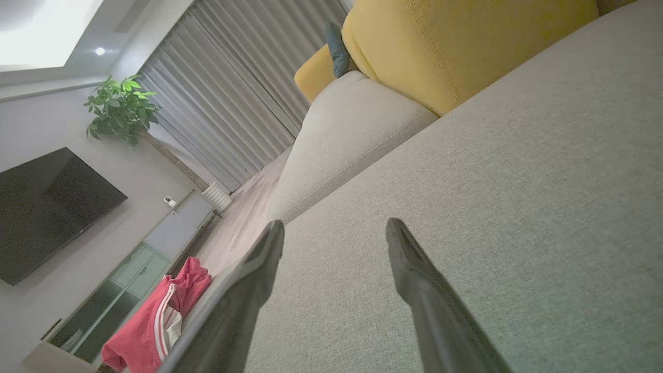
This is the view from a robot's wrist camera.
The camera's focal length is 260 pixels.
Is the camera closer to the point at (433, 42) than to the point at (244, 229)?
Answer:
yep
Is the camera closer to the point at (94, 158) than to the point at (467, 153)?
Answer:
nope
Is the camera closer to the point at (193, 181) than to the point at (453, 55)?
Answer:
nope
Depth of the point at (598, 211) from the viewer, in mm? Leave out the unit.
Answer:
158
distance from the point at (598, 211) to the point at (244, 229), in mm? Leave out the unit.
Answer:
2238
